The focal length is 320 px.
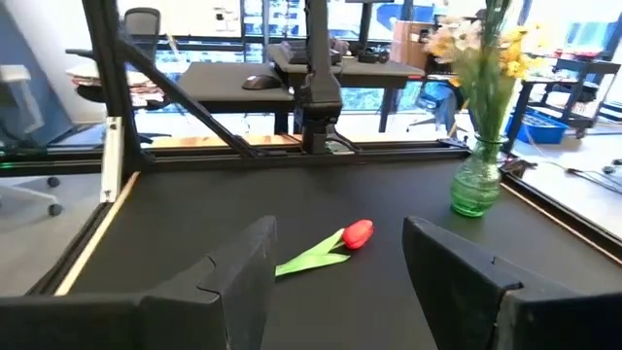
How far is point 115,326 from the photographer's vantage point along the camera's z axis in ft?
0.115

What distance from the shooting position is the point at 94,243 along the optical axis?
16.08 inches

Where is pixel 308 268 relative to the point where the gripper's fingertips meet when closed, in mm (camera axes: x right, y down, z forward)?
(-22, 99, 282)

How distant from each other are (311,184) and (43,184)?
2318 mm

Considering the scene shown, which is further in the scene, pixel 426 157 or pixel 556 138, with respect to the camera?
pixel 556 138

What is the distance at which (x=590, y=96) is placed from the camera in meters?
3.478

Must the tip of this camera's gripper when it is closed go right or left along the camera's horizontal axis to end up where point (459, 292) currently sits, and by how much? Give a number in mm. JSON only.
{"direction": "right", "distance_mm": 22}

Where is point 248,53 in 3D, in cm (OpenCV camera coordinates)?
(-65.7, -113.6, 296.7)

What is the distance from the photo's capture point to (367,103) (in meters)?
3.431

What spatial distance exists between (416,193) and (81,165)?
0.619 meters

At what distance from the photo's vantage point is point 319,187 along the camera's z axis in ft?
1.901

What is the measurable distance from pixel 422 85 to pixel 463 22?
2.998m

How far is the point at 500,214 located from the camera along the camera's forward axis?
0.535 m

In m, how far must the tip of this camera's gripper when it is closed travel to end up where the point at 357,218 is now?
0.397

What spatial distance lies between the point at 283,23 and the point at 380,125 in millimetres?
1352

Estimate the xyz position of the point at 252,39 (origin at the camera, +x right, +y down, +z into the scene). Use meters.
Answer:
(-0.613, -1.256, 2.925)

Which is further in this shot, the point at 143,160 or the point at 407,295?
the point at 143,160

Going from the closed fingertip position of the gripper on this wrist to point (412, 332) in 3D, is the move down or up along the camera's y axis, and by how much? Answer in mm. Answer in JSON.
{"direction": "down", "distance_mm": 143}

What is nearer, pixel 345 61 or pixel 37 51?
pixel 345 61

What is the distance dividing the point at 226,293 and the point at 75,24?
11.270 ft

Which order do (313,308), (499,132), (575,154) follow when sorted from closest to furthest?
1. (313,308)
2. (499,132)
3. (575,154)

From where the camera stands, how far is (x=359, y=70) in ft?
3.285

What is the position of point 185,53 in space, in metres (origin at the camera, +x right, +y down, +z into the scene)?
(-1.188, -1.076, 2.804)

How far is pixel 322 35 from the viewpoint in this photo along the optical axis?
583 mm

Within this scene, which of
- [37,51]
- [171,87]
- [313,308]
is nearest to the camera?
[313,308]

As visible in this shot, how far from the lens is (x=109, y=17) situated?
48.6 cm

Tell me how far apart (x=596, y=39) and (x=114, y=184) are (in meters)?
5.060
